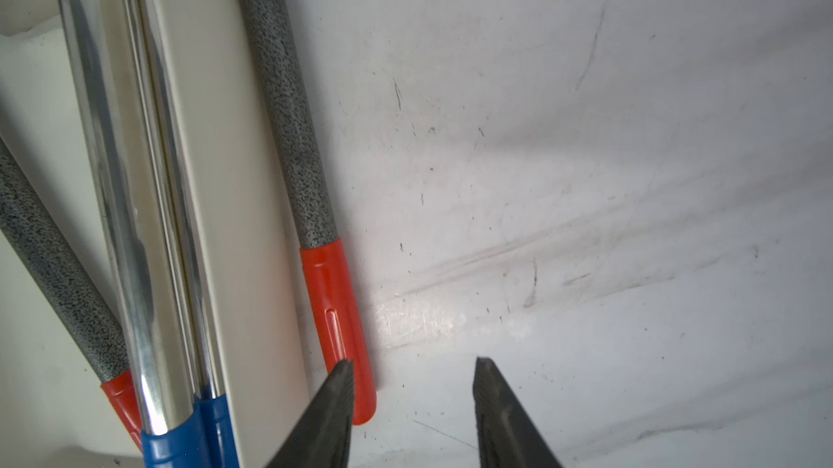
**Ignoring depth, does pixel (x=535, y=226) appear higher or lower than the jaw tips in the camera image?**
higher

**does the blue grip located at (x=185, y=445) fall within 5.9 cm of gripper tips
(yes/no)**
no

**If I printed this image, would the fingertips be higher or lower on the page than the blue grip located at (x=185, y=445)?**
higher

